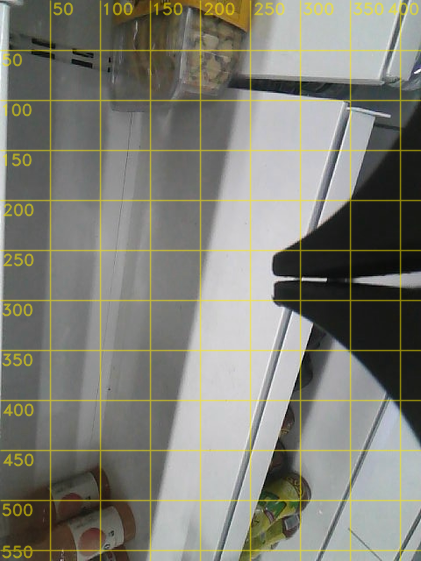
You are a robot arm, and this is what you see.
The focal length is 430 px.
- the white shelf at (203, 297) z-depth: 54.6 centimetres
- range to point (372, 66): 33.9 centimetres
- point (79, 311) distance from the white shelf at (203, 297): 26.3 centimetres
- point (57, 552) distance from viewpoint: 68.9 centimetres
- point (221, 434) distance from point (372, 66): 42.3 centimetres
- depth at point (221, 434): 53.8 centimetres
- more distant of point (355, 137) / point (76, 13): point (76, 13)
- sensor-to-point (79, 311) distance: 71.3 centimetres
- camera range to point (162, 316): 63.4 centimetres
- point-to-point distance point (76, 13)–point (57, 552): 77.5 centimetres
